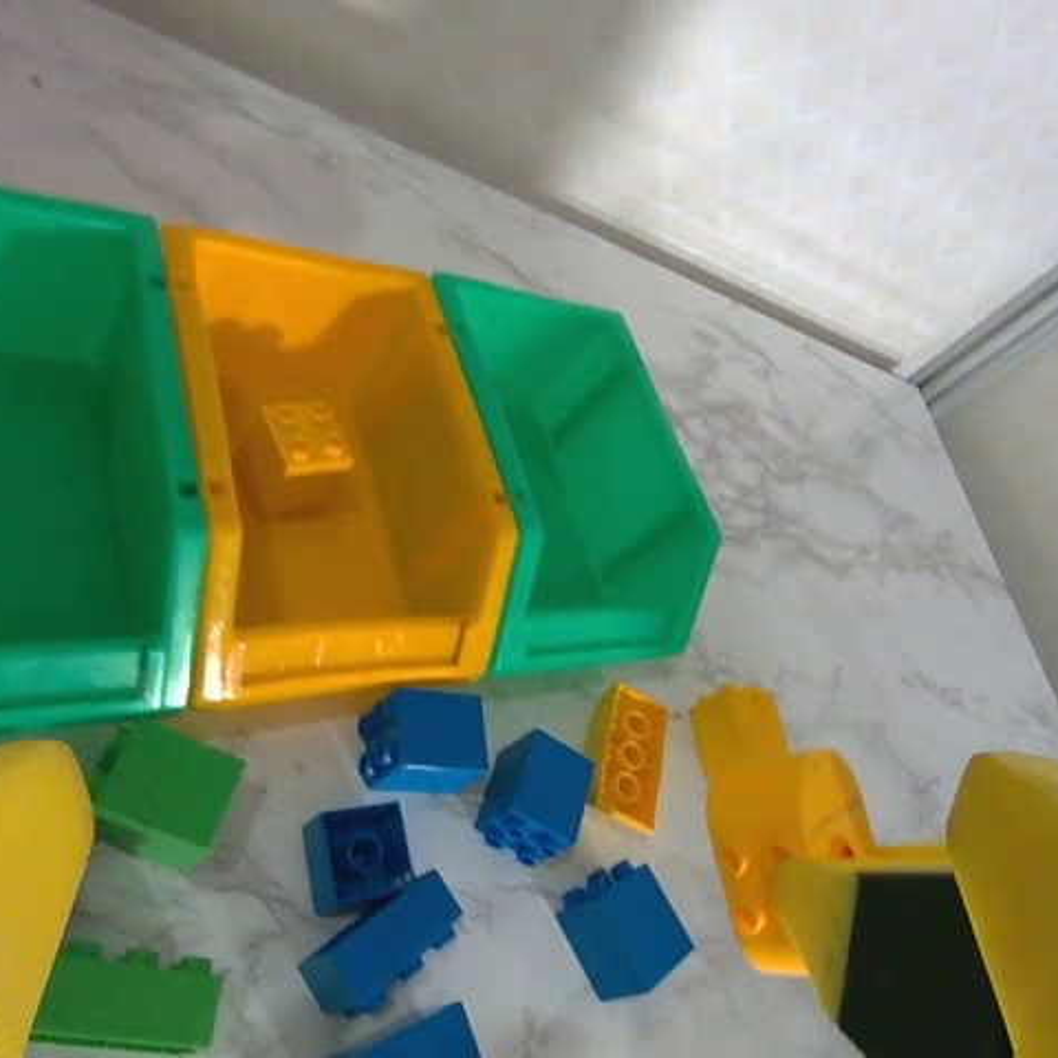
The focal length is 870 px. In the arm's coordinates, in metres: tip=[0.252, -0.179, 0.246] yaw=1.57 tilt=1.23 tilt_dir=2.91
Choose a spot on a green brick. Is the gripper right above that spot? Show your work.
Green brick: at (164, 787)
Going straight down, the gripper lands at: (115, 1012)
Gap right in the image ≈ -0.003 m
Gap up in the image ≈ 0.062 m
Image right, in the arm's axes = (cos(yaw), sin(yaw)) = (cos(1.57), sin(1.57)) = (0.001, 1.000)
Image up, in the arm's axes = (-sin(yaw), cos(yaw)) = (-1.000, 0.001)
Move = gap right * image right + gap up * image up = -0.003 * (0.001, 1.000) + 0.062 * (-1.000, 0.001) = (-0.062, -0.003) m
Goal = tip + move = (0.252, -0.179) + (-0.062, -0.003) = (0.190, -0.182) m
Distance to move = sqrt((-0.062)^2 + (-0.003)^2) = 0.062 m
Lined up (within 0.02 m)? 0.062 >= 0.02, so no
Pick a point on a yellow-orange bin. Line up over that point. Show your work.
Yellow-orange bin: at (364, 530)
Going straight down, the gripper lands at: (115, 1012)
Gap right in the image ≈ 0.059 m
Gap up in the image ≈ 0.205 m
Image right, in the arm's axes = (cos(yaw), sin(yaw)) = (cos(1.57), sin(1.57)) = (0.001, 1.000)
Image up, in the arm's axes = (-sin(yaw), cos(yaw)) = (-1.000, 0.001)
Move = gap right * image right + gap up * image up = 0.059 * (0.001, 1.000) + 0.205 * (-1.000, 0.001) = (-0.205, 0.059) m
Goal = tip + move = (0.252, -0.179) + (-0.205, 0.059) = (0.047, -0.120) m
Distance to move = sqrt((-0.205)^2 + 0.059^2) = 0.213 m
Lined up before moving (within 0.02 m)? 0.213 >= 0.02, so no
